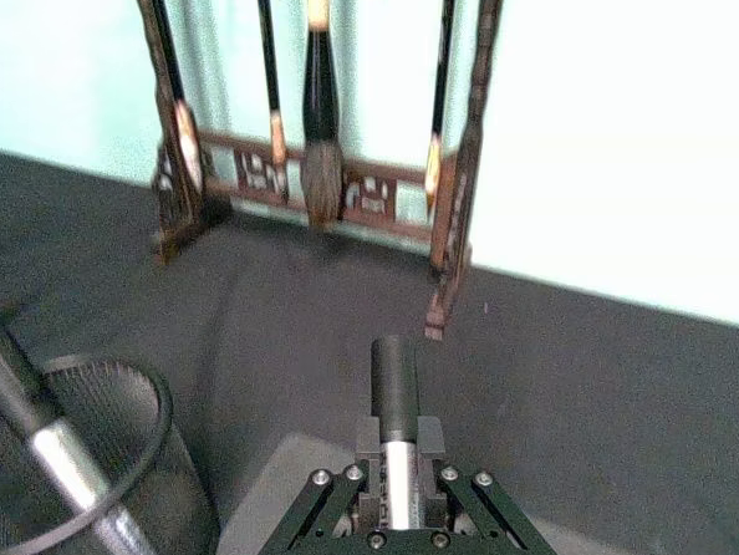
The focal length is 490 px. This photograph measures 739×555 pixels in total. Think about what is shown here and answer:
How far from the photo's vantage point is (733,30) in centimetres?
27.5

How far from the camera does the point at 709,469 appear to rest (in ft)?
0.904

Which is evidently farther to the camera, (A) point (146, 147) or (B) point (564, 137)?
(A) point (146, 147)

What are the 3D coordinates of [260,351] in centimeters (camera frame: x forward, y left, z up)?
(35.4, 7.8, -5.3)

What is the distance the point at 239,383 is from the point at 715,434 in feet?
0.990

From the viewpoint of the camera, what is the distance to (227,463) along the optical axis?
0.927 ft

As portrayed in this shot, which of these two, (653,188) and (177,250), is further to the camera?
(177,250)

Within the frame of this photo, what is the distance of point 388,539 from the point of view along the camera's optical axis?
105mm

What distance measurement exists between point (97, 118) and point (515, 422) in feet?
1.730

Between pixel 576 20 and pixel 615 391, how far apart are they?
240 millimetres

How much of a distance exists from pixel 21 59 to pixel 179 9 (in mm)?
249

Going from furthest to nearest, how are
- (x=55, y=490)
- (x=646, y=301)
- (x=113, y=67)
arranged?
(x=113, y=67), (x=646, y=301), (x=55, y=490)

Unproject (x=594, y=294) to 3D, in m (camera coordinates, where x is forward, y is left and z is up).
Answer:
(0.400, -0.185, -0.014)

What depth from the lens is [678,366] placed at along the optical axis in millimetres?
337

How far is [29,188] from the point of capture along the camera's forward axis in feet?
1.805

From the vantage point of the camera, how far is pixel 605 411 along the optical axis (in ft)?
1.013

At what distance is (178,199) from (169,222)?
0.021 metres

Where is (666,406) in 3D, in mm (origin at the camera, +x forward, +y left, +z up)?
(311, -191, -83)

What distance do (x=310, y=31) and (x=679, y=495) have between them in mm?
343

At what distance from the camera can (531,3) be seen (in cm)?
30.7

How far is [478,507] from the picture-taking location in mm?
125

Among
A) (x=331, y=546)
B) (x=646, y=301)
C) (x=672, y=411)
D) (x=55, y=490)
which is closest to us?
(x=331, y=546)

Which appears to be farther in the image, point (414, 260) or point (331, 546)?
point (414, 260)
